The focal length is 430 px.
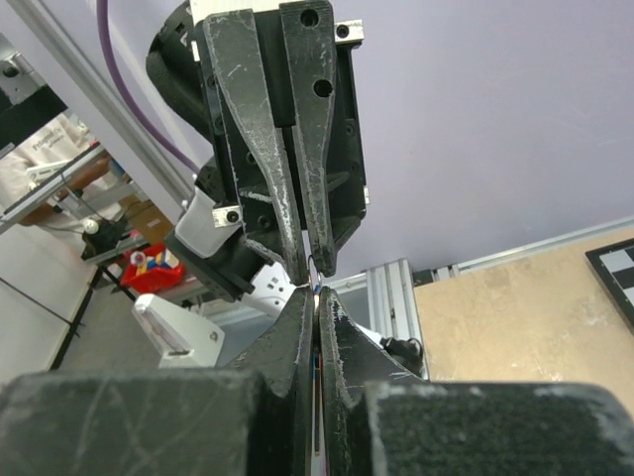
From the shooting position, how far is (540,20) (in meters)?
0.573

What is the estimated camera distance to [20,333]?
7.867 ft

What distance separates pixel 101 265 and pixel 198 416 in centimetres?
180.8

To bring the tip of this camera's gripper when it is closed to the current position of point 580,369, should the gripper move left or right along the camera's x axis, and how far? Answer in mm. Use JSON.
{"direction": "right", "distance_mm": 371}

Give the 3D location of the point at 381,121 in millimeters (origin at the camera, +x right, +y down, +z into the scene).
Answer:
(103, -184, 682)

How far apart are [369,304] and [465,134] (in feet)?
1.172

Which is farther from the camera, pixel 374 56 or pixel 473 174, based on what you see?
pixel 473 174

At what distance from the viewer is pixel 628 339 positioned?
59.2 centimetres

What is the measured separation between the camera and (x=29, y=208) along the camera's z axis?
1.022m

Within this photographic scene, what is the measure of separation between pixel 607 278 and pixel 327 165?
0.636m

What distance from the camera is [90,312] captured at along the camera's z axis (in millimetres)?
2809

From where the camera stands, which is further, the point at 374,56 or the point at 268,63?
the point at 374,56

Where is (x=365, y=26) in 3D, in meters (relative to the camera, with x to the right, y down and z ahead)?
(0.066, -0.291, 0.592)

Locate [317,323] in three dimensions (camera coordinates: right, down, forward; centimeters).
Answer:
(0.0, 2.2, 10.8)

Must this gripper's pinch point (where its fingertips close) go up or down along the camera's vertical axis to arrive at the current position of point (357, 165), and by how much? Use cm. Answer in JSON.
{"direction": "up", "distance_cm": 6.3}

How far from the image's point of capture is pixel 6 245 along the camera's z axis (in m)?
2.492

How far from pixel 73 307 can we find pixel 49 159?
1.550 m

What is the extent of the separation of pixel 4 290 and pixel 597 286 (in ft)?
9.183

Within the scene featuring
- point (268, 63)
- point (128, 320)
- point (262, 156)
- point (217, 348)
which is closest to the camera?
point (262, 156)

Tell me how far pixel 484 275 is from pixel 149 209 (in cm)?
86.7

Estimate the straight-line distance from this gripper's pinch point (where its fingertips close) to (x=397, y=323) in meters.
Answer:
0.657

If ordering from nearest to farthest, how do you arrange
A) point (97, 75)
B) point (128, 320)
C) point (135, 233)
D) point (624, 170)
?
point (97, 75) → point (624, 170) → point (135, 233) → point (128, 320)

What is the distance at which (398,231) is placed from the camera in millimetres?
827

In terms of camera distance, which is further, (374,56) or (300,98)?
(374,56)

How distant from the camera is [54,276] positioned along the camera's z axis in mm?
2710

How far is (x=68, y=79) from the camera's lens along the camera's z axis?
63.4 cm

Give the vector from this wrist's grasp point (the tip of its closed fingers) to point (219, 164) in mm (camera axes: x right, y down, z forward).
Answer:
(-48, -65, 68)
